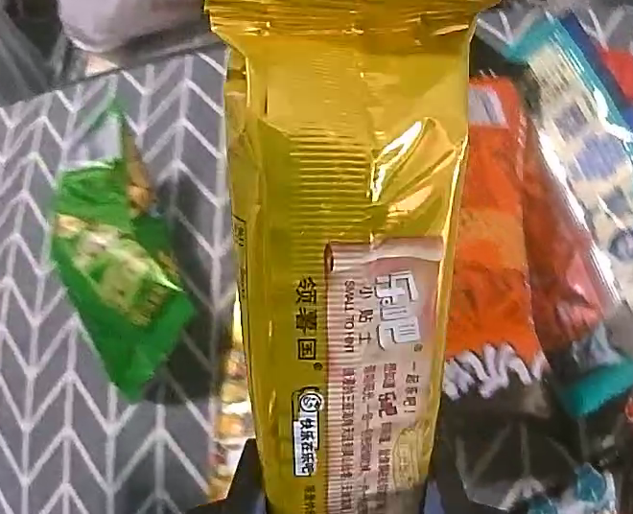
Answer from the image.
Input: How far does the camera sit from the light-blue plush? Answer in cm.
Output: light-blue plush not found
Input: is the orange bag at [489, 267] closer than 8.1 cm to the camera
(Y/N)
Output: N
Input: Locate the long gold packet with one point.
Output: [345, 286]
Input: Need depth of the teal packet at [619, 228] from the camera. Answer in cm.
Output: 20.3
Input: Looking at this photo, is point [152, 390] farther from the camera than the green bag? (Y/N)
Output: Y
